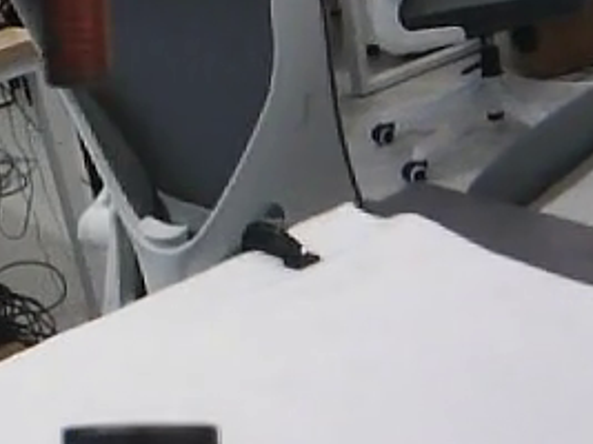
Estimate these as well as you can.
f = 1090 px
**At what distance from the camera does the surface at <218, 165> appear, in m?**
The camera sees the surface at <218, 165> at a depth of 1.196 m.

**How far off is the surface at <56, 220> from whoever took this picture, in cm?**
From the lens, the surface at <56, 220> is about 292.9 cm away.

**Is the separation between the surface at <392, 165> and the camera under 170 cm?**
No.

